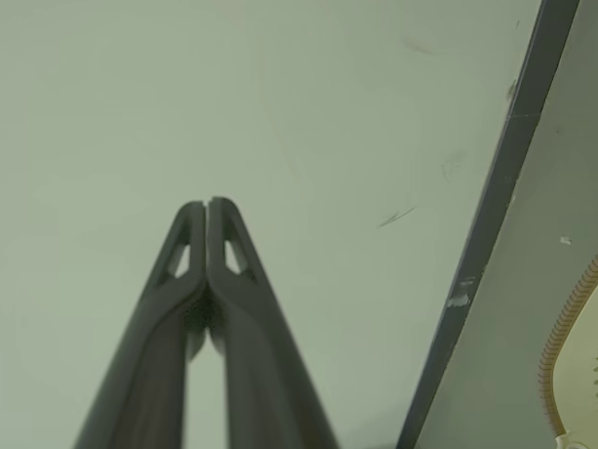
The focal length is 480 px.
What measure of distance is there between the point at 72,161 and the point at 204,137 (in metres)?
0.165

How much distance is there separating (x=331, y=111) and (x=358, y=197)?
0.496 feet

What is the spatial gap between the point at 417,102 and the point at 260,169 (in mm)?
213

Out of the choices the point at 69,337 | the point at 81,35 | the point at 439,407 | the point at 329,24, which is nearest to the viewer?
the point at 81,35

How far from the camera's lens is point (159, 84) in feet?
1.742

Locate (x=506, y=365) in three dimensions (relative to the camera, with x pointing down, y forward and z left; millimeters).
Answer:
(213, 838, -309)

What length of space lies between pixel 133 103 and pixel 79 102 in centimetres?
6.2

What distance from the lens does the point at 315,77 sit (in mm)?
588

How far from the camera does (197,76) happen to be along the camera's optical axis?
540 millimetres

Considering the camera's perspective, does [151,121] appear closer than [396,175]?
Yes

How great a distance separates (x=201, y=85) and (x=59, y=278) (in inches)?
12.67

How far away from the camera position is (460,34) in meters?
0.611

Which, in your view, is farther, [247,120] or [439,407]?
[439,407]

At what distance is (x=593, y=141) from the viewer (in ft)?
2.036

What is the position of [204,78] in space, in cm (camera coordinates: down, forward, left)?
(-17.0, 54.4, 10.6)

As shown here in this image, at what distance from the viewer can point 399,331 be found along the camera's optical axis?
870mm

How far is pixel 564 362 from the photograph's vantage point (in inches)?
21.13

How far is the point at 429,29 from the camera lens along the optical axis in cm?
59.4

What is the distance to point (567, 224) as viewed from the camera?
0.679m

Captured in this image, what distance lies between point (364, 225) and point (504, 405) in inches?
14.59

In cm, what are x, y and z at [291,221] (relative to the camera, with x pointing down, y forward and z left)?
(-0.6, 71.8, 1.2)

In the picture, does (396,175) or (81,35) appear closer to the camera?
(81,35)

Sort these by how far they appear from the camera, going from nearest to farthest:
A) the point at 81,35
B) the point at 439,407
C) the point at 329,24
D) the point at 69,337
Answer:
the point at 81,35 < the point at 329,24 < the point at 69,337 < the point at 439,407
